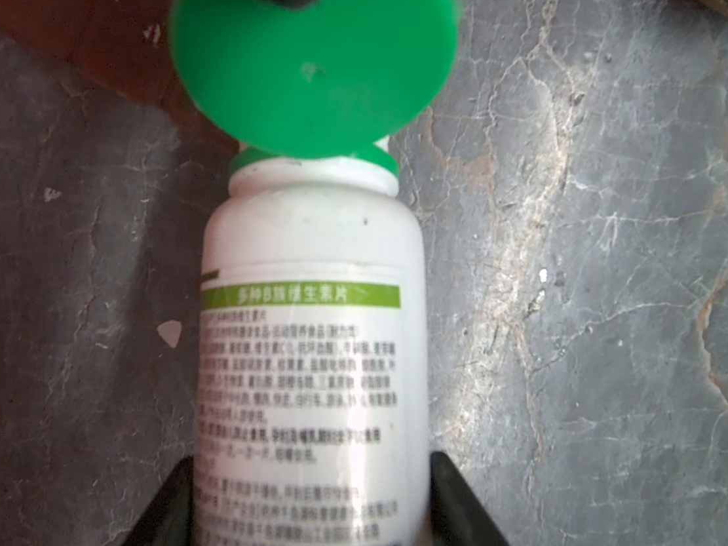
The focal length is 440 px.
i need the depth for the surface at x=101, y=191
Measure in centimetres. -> That's 13.8 cm.
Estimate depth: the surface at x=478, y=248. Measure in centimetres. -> It's roughly 15.5 cm from the lens.
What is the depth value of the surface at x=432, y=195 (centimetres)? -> It's about 15.1 cm away.
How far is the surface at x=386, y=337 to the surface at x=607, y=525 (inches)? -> 5.6 in
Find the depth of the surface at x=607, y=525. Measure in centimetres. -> Around 17.5 cm.
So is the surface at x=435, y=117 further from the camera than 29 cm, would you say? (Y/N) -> N
